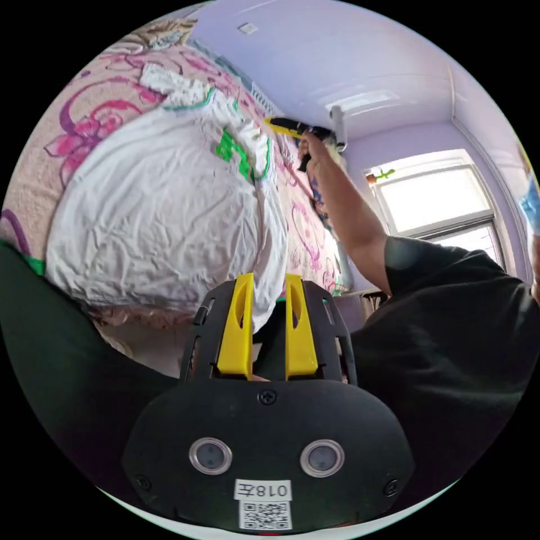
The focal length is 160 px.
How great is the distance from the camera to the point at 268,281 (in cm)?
43.0

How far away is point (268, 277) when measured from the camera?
1.428 ft
